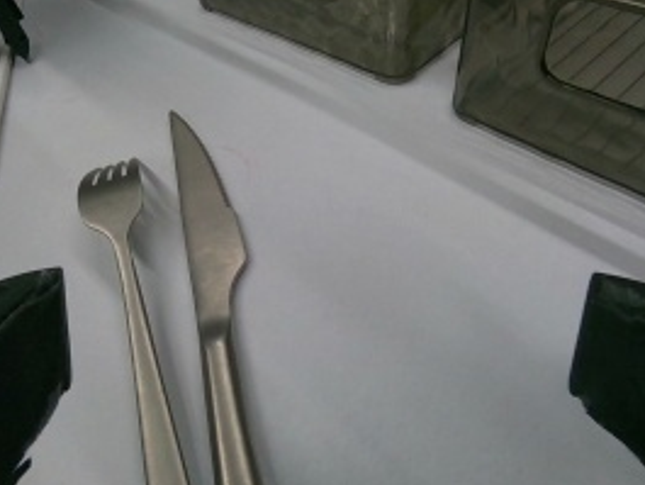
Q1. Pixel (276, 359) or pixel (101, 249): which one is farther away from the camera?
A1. Pixel (101, 249) is further away.

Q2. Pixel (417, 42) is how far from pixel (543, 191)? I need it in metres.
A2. Roughly 0.088 metres.

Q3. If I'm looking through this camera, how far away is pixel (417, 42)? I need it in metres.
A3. Maybe 0.238 metres.

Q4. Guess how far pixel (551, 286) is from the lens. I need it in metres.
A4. About 0.173 metres from the camera.

